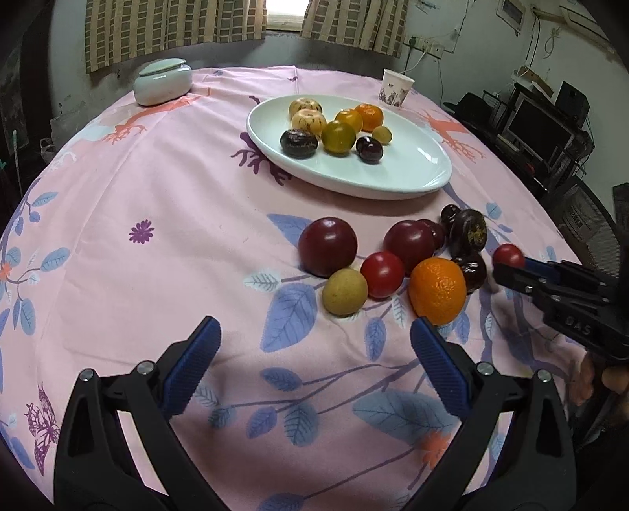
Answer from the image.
How far back from the lens is pixel (419, 326)? No need to be exact. Don't use digits.
ten centimetres
what's the real distance pixel (368, 304) to pixel (179, 389)
No need to be exact. Don't use digits.
twelve centimetres
How far away from the viewer does pixel (431, 66) sit? No need to be exact. Don't use digits.
ninety-three centimetres
So which is further, pixel (179, 389) or pixel (491, 164)?
pixel (491, 164)
Looking at this photo, is pixel (368, 304) or pixel (331, 105) farther from where the picture was taken?
pixel (331, 105)
how far away is pixel (419, 326) from pixel (431, 66)
No need to be exact. Don't use digits.
one hundred forty-five centimetres
What distance separates pixel (182, 86) from pixel (491, 164)? No need to be exact. Don't use digits.
sixty-four centimetres
